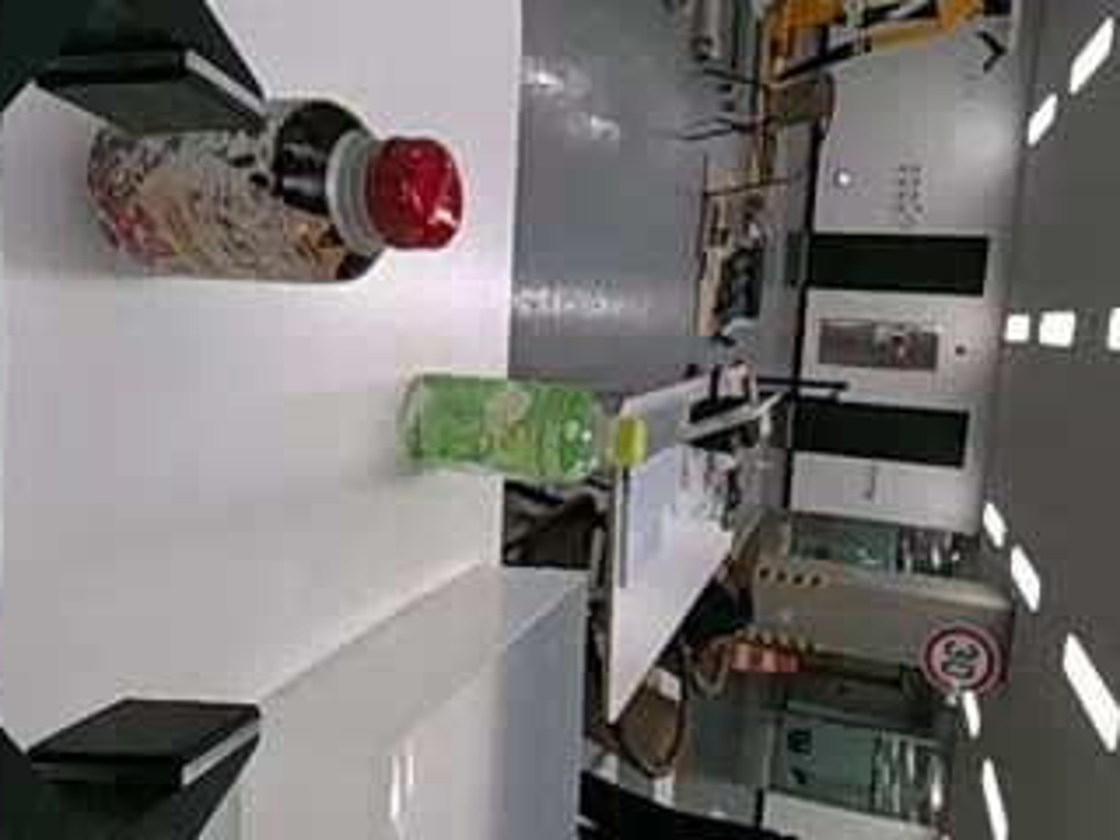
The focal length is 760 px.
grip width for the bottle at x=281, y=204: 2.3 inches
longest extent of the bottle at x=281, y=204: 5.2 inches
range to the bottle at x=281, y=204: 9.7 inches
